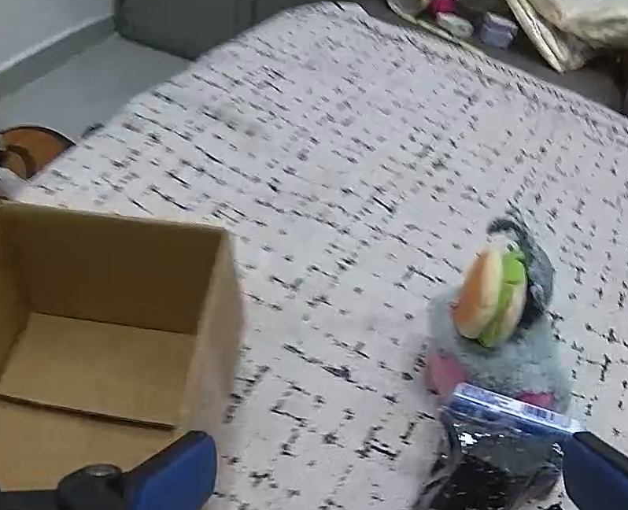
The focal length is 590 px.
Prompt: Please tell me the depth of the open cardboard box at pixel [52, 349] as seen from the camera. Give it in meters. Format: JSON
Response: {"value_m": 0.347}

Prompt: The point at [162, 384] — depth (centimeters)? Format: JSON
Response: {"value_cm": 33.9}

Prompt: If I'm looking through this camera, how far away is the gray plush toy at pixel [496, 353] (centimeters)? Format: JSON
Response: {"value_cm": 30.0}

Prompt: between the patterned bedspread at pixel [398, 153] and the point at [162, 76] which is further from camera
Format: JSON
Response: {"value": "point at [162, 76]"}

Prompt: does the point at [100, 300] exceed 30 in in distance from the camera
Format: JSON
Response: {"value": false}

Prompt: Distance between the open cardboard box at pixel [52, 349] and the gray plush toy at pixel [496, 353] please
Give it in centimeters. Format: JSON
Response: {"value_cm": 27.1}

